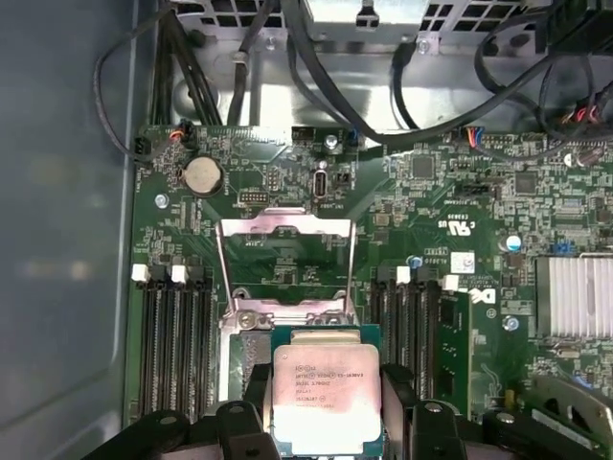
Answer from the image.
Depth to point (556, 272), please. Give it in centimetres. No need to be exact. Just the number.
20
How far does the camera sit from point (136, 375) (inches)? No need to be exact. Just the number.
8
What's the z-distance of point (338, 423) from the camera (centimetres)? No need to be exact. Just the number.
15
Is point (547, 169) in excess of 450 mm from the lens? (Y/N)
N
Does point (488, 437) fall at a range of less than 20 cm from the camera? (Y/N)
Y
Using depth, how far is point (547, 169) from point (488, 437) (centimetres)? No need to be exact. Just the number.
17
